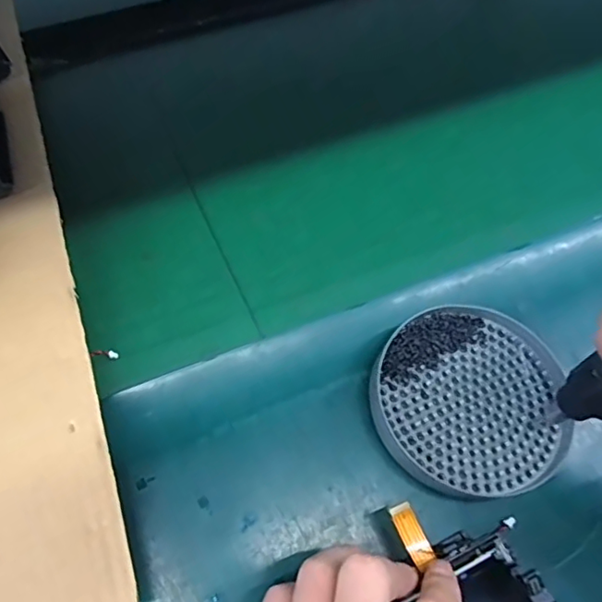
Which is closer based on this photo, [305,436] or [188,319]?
[305,436]

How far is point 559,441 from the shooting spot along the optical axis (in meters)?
0.352

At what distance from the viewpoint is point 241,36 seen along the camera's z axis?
22.66 inches

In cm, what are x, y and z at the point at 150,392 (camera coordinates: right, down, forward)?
(-9.1, 5.5, 32.8)

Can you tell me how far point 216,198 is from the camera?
1.389 ft

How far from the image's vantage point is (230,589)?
0.295m

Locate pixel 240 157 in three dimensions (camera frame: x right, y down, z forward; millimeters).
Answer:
(-69, -157, 623)

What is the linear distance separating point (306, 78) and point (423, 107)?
0.477 feet

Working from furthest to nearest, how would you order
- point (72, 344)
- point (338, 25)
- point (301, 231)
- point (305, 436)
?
point (338, 25) > point (301, 231) > point (305, 436) > point (72, 344)

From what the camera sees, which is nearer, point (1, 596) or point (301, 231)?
point (1, 596)

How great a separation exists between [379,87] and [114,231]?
1.306 ft

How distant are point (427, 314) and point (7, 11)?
1.203ft

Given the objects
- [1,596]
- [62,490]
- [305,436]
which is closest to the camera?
[1,596]

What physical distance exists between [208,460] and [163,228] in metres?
0.175

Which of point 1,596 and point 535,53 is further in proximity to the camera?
point 535,53

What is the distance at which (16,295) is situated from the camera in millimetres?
300

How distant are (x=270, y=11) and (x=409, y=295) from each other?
361 mm

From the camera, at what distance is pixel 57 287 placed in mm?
307

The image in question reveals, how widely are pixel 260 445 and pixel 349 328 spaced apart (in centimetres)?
9.8

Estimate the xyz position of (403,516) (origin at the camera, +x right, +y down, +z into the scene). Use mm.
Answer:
(53, 116, 308)

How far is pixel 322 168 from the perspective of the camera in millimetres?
460

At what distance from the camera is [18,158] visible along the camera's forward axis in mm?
337

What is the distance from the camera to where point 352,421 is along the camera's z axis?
1.138ft
